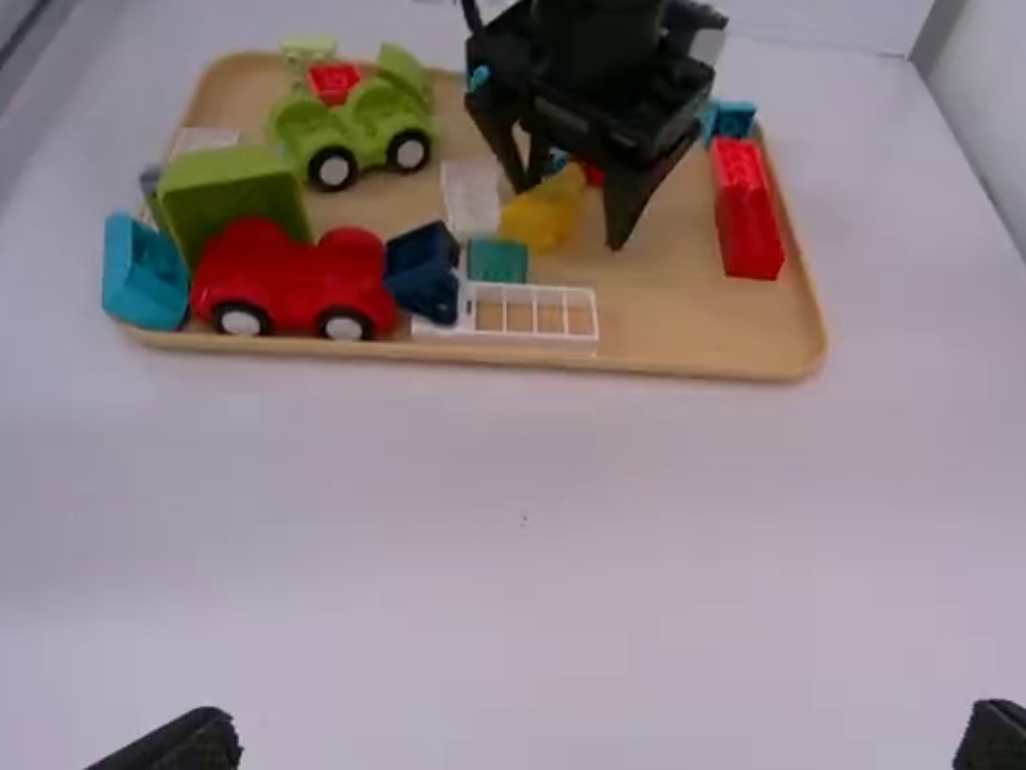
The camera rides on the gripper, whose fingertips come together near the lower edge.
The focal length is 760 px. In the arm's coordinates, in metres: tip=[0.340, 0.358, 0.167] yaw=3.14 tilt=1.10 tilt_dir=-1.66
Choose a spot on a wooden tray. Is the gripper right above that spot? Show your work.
Wooden tray: at (676, 318)
Where the gripper would land: below the image
Error right in the image ≈ 0.073 m
Error up in the image ≈ 0.300 m
Image right, in the arm's axes = (cos(yaw), sin(yaw)) = (cos(3.14), sin(3.14)) = (-1.000, 0.002)
Image up, in the arm's axes = (-sin(yaw), cos(yaw)) = (-0.002, -1.000)
Move = error right × image right + error up × image up = 0.073 × (-1.000, 0.002) + 0.300 × (-0.002, -1.000) = (-0.074, -0.300) m
Goal = tip + move = (0.340, 0.358) + (-0.074, -0.300) = (0.266, 0.058) m
Length of the move = √((-0.074)² + (-0.300)²) = 0.309 m
Lined up (within 0.02 m)? 0.309 ≥ 0.02, so no
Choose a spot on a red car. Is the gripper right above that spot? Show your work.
Red car: at (260, 283)
Where the gripper would land: below the image
Error right in the image ≈ -0.138 m
Error up in the image ≈ 0.256 m
Image right, in the arm's axes = (cos(yaw), sin(yaw)) = (cos(3.14), sin(3.14)) = (-1.000, 0.002)
Image up, in the arm's axes = (-sin(yaw), cos(yaw)) = (-0.002, -1.000)
Move = error right × image right + error up × image up = -0.138 × (-1.000, 0.002) + 0.256 × (-0.002, -1.000) = (0.137, -0.256) m
Goal = tip + move = (0.340, 0.358) + (0.137, -0.256) = (0.477, 0.102) m
Length of the move = √(0.137² + (-0.256)²) = 0.290 m
Lined up (within 0.02 m)? 0.290 ≥ 0.02, so no
